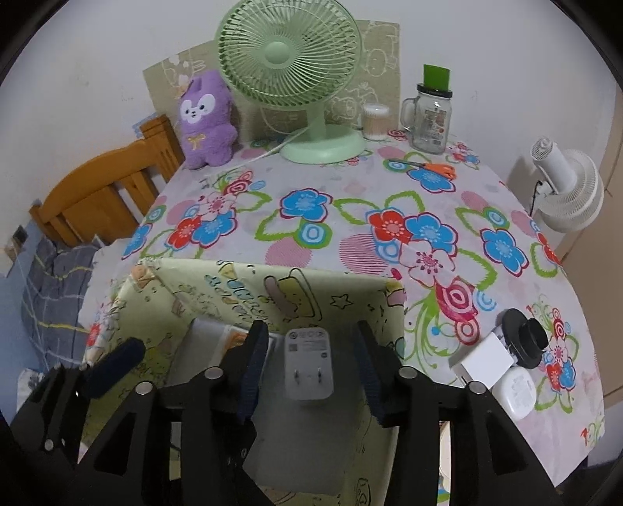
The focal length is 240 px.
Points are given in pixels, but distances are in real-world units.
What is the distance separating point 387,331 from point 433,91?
17.35 inches

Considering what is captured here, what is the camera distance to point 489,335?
6.34 inches

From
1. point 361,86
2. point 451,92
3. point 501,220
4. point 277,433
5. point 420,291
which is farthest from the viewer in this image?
point 361,86

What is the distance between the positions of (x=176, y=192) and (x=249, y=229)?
9.27 inches

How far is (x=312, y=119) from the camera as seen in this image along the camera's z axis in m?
0.391

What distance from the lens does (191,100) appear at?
0.372m

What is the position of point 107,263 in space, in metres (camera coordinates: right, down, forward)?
(-0.477, -0.006, 0.415)

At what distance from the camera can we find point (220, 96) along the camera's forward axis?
1.230 feet

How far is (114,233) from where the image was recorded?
676mm

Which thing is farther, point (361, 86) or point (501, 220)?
point (361, 86)

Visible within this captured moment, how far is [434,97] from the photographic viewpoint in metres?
0.317

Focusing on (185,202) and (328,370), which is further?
(185,202)

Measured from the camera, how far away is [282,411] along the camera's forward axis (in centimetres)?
16.6

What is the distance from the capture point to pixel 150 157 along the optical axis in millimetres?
479

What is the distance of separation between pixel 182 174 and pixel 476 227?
0.576 metres

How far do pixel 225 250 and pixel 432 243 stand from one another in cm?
25.8

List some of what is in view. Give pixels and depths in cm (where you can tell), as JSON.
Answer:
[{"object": "black round cap", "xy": [526, 339]}, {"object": "green lid", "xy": [437, 78]}, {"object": "white round case", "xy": [516, 393]}, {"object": "green desk fan", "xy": [288, 58]}, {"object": "purple plush toy", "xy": [206, 121], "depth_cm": 38.8}, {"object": "grey two-pin plug adapter", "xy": [310, 364], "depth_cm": 13.5}]

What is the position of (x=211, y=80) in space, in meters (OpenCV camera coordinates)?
(-0.208, -0.393, 0.362)
